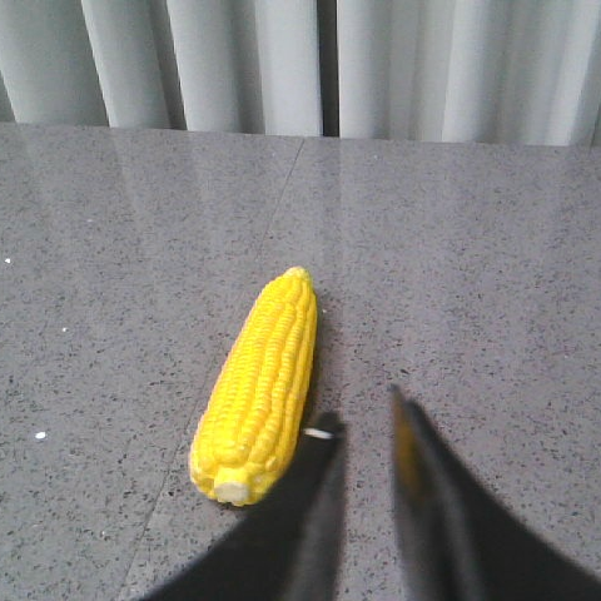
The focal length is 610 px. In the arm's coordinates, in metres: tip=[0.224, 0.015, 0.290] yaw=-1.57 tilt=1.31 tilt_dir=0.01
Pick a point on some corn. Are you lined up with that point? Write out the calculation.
Corn: at (246, 437)
Where the gripper would land if lowered straight down: below the picture
Offset right in the picture ~ -0.062 m
Offset up in the picture ~ 0.119 m
Picture right, in the arm's axes = (cos(yaw), sin(yaw)) = (cos(-1.57), sin(-1.57)) = (0.001, -1.000)
Picture up, in the arm's axes = (-sin(yaw), cos(yaw)) = (1.000, 0.001)
Move = offset right * picture right + offset up * picture up = -0.062 * (0.001, -1.000) + 0.119 * (1.000, 0.001) = (0.119, 0.062) m
Goal = tip + move = (0.224, 0.015) + (0.119, 0.062) = (0.343, 0.077) m
Length of the move = sqrt(0.119**2 + 0.062**2) = 0.134 m
Lined up (within 0.02 m)? 0.134 >= 0.02, so no
